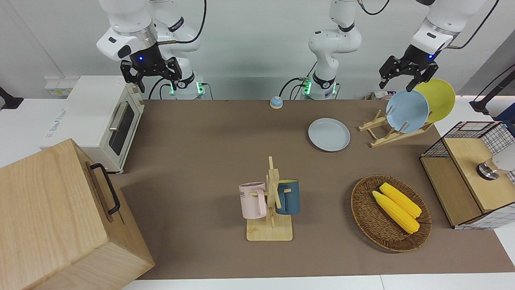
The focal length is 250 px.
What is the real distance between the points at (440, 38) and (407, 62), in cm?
10.6
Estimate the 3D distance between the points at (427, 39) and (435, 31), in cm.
2.7
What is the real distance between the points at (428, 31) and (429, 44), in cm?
4.2
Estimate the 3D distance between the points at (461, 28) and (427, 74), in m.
0.164
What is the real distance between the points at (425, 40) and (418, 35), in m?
0.022
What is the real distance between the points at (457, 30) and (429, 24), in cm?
6.2
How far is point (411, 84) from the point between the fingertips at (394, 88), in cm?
4.8
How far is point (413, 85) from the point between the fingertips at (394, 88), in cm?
5.2
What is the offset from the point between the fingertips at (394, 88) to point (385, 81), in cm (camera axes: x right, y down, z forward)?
-4.6, -1.4, -3.1
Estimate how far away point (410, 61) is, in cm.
67.9
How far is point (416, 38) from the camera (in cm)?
60.3
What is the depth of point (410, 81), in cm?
77.8
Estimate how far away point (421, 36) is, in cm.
60.3
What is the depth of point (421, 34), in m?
0.605
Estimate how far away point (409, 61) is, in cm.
68.2
